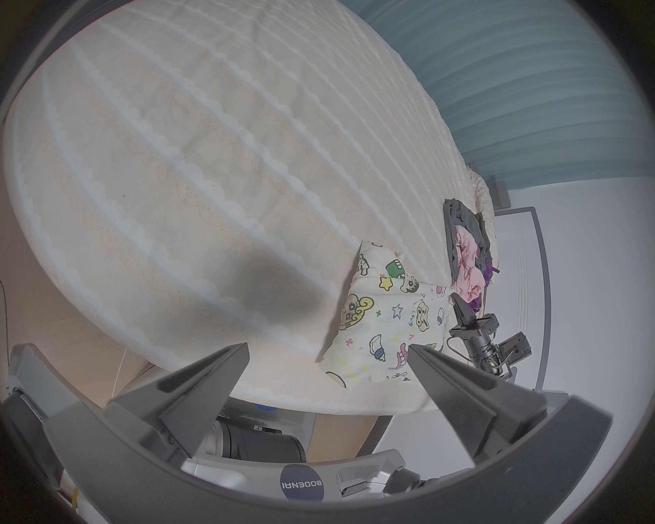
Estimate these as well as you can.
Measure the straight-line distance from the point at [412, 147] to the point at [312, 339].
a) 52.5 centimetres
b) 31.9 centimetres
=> a) 52.5 centimetres
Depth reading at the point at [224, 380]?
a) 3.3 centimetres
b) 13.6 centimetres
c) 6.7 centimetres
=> c) 6.7 centimetres
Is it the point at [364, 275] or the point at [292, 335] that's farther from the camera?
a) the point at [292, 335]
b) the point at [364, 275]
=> b) the point at [364, 275]
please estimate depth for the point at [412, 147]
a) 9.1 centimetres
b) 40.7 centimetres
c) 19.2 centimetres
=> b) 40.7 centimetres
